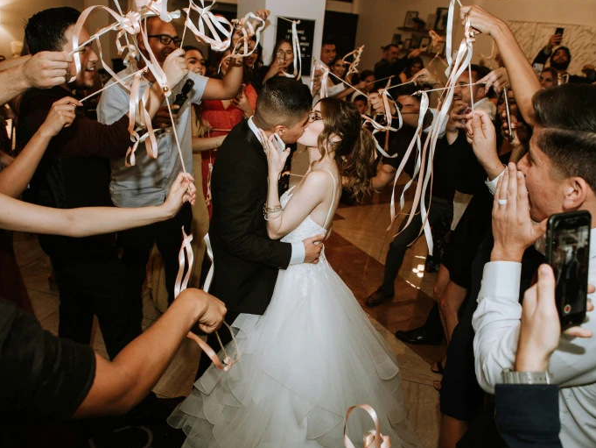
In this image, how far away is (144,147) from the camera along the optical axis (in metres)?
2.49

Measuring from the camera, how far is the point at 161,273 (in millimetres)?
3362

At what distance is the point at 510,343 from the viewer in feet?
3.50

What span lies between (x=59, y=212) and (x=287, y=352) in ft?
3.59

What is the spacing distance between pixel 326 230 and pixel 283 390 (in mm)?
783

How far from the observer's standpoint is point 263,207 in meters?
2.10

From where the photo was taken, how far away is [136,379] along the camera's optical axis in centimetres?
101

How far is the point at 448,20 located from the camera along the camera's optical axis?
1829 millimetres

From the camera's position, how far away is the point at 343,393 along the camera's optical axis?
78.8 inches

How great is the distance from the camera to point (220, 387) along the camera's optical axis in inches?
81.3

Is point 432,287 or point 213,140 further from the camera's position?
point 432,287

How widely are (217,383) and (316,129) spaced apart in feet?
4.30

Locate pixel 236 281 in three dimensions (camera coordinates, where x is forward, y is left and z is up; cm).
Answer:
(215, 29, -27)

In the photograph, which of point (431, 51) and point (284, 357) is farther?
point (431, 51)

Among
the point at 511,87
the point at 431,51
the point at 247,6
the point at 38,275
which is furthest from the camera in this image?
the point at 431,51

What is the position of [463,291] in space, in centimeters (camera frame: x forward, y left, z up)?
(256, -93, -38)

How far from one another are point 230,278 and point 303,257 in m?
0.36

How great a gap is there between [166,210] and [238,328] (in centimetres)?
82

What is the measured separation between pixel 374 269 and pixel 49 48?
324 centimetres

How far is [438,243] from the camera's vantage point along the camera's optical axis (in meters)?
4.40

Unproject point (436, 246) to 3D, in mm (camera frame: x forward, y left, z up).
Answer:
(4504, -1367, -225)

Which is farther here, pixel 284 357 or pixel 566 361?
pixel 284 357

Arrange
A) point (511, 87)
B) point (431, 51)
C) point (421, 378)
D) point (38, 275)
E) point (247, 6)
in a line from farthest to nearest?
point (431, 51) → point (247, 6) → point (38, 275) → point (421, 378) → point (511, 87)
